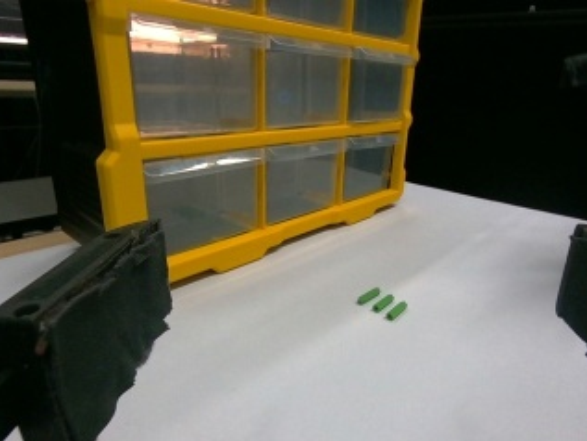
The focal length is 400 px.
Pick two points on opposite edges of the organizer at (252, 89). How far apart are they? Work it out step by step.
Actual size ≈ 40.3 cm
Edge pixels: (56, 140), (406, 140)
Size in the image = 406 - 56 = 350 px
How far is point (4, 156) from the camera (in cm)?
174.1
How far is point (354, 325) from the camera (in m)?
0.298
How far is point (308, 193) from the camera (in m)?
0.449
